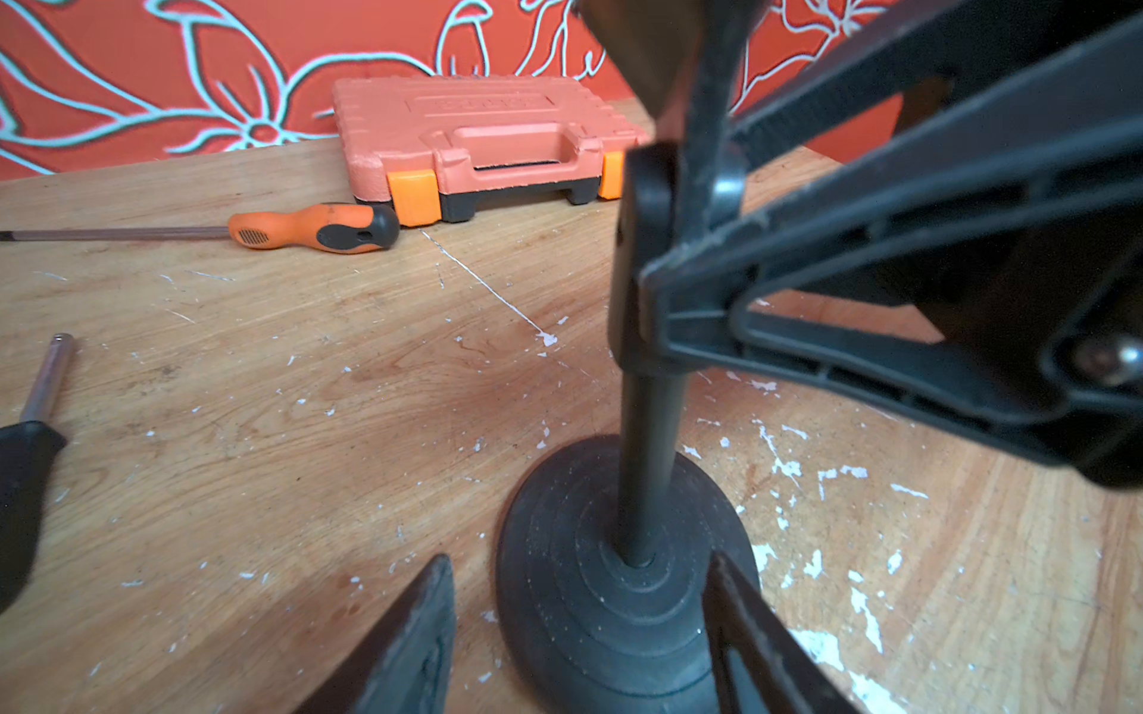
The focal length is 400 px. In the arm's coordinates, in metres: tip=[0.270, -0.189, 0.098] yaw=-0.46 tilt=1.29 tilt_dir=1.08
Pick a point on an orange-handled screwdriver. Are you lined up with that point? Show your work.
Orange-handled screwdriver: pixel (331, 226)
Going straight down, the gripper lands at: (559, 648)
Gap right in the picture ≈ -0.169 m
Gap up in the picture ≈ 0.226 m
Picture right, in the arm's axes = (cos(yaw), sin(yaw)) = (cos(-0.46), sin(-0.46)) = (0.896, -0.444)
Picture up, in the arm's axes = (-sin(yaw), cos(yaw)) = (0.444, 0.896)
Move = gap right · picture right + gap up · picture up = -0.169 · (0.896, -0.444) + 0.226 · (0.444, 0.896) = (-0.051, 0.278) m
New position = tip + move = (0.270, -0.189) + (-0.051, 0.278) = (0.219, 0.089) m
Distance to move = √((-0.051)² + 0.278²) = 0.283 m
Lined up (within 0.02 m)? 0.283 ≥ 0.02, so no
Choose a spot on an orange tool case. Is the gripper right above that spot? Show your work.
Orange tool case: pixel (446, 142)
Going straight down, the gripper lands at: (559, 648)
Gap right in the picture ≈ -0.102 m
Gap up in the picture ≈ 0.305 m
Picture right, in the arm's axes = (cos(yaw), sin(yaw)) = (cos(-0.46), sin(-0.46)) = (0.896, -0.444)
Picture up, in the arm's axes = (-sin(yaw), cos(yaw)) = (0.444, 0.896)
Move = gap right · picture right + gap up · picture up = -0.102 · (0.896, -0.444) + 0.305 · (0.444, 0.896) = (0.044, 0.319) m
New position = tip + move = (0.270, -0.189) + (0.044, 0.319) = (0.314, 0.130) m
Distance to move = √(0.044² + 0.319²) = 0.322 m
Lined up (within 0.02 m)? 0.322 ≥ 0.02, so no
